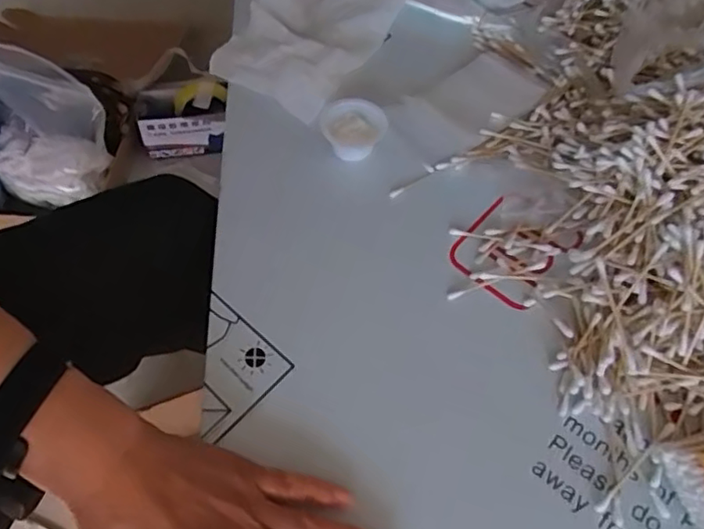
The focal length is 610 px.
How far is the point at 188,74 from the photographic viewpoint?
1.124 m

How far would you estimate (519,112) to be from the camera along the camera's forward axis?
52.7 cm

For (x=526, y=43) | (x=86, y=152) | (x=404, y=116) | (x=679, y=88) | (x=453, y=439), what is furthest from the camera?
(x=86, y=152)

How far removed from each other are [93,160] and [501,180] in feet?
2.192

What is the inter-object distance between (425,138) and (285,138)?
11.9cm

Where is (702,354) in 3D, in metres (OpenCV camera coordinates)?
(0.222, 0.055, 0.419)

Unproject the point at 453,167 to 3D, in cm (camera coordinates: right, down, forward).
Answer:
(8.1, -7.9, 50.0)

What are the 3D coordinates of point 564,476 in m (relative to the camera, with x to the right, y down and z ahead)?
(0.124, 0.124, 0.388)

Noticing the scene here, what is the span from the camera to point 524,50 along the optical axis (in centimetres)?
58.3

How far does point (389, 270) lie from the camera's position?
0.461 meters

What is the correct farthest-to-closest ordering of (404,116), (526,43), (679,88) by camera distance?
(526,43) → (404,116) → (679,88)

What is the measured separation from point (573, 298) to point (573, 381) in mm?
61

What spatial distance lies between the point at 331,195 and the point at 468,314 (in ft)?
0.479

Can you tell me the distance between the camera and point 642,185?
16.81 inches

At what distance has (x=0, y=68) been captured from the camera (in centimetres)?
74.9

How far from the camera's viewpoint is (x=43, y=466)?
0.307 metres

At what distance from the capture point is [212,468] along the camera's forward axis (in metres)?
0.345

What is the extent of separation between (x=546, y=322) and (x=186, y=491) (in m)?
0.255

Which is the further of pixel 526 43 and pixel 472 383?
pixel 526 43

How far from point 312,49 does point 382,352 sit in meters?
0.284

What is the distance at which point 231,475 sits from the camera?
1.144 ft

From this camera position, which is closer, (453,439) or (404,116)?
(453,439)
